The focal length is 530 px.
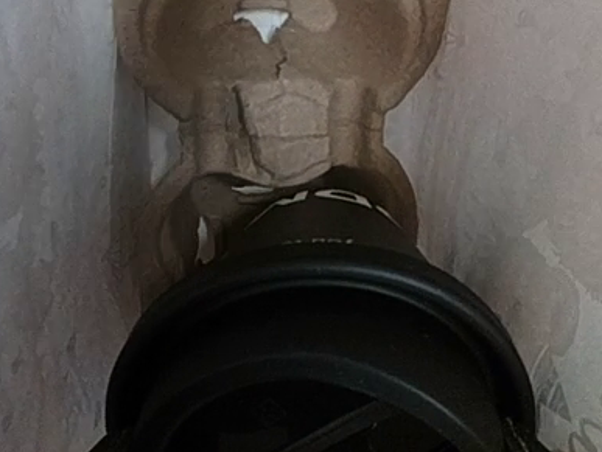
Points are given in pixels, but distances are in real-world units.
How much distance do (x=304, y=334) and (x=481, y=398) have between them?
33mm

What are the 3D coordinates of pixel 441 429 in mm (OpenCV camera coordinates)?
(22, 33, 78)

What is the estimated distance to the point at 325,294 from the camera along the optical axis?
0.089 m

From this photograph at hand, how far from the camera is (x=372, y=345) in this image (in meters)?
0.082

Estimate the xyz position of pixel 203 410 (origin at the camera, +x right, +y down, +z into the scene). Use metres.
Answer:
(-0.017, 0.032, 0.086)

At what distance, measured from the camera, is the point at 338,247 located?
0.090m

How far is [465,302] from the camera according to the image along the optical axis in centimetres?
9.0

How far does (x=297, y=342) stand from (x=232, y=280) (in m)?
0.016

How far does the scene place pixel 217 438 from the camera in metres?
0.088

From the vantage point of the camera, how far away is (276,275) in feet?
0.290

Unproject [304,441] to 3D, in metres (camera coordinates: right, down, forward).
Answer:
(0.000, 0.037, 0.086)

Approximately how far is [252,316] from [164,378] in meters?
0.019

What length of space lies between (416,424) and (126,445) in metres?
0.054

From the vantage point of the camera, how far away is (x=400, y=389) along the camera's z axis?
0.077 m

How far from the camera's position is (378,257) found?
90mm

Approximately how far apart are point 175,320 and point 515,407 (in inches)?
2.63

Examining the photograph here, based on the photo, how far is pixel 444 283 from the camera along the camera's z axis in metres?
0.089

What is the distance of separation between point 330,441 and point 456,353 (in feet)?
0.087
